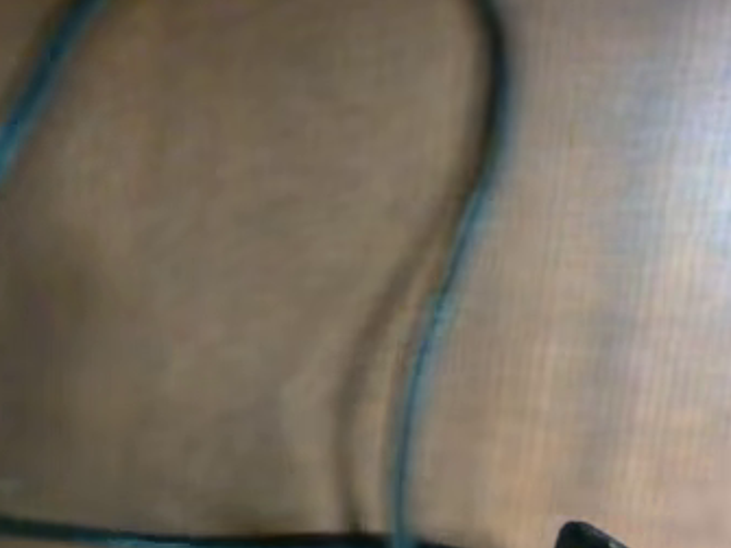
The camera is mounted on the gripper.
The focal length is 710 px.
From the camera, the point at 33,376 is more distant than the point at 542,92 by four centimetres.
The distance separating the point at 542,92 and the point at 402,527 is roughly thirteen centimetres.
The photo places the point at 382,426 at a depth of twenty-one centimetres.
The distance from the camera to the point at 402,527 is twenty-one centimetres.
